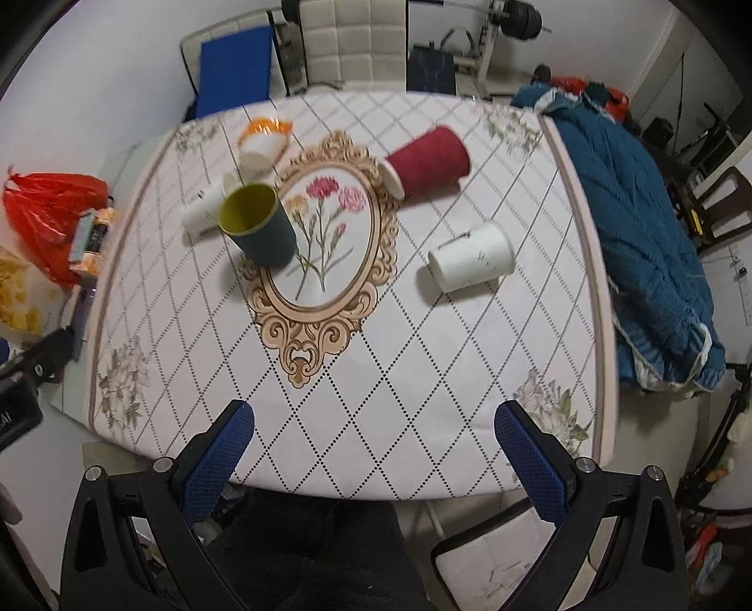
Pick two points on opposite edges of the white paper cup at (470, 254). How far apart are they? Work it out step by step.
Actual span ≈ 5.9 cm
Edges: (461, 235), (483, 282)
Span in pixels = sqrt((483 - 461)^2 + (282 - 235)^2) = 52 px
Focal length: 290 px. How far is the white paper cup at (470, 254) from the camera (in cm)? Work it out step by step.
Depth = focal length * actual span / span in pixels = 290 * 5.9 / 52 = 32.9 cm
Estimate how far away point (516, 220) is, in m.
0.39
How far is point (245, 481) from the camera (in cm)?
30.6
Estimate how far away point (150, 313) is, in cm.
36.4
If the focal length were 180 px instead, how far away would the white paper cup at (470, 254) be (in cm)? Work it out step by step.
Depth = focal length * actual span / span in pixels = 180 * 5.9 / 52 = 20.4 cm
